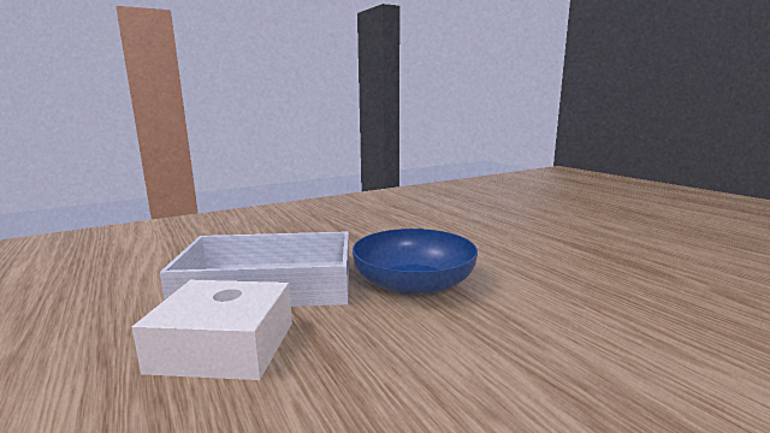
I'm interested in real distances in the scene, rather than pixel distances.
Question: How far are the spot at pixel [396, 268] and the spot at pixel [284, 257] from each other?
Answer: 10.6 cm

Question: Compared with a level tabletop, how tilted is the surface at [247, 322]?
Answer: 0°

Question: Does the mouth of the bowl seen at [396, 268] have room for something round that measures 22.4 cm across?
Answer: no

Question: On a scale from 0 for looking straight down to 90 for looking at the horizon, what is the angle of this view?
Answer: 74°

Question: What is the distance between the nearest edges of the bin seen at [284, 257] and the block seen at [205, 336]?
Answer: 1.5 cm

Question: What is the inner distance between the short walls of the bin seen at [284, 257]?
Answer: 13.1 cm

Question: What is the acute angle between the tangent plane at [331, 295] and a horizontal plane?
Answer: 90°

